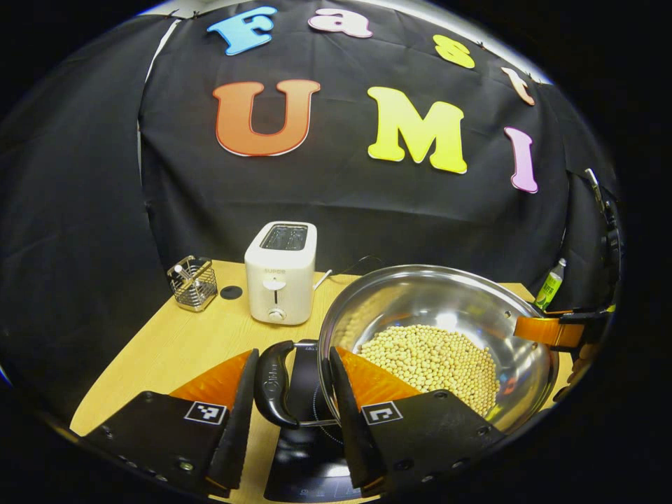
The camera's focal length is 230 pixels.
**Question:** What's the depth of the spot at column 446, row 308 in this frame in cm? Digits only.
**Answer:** 27.4

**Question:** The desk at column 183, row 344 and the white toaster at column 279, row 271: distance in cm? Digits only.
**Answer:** 22.4

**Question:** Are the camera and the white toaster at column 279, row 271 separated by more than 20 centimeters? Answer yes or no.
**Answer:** Yes.

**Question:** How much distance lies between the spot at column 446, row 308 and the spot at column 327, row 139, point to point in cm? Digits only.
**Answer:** 55.0

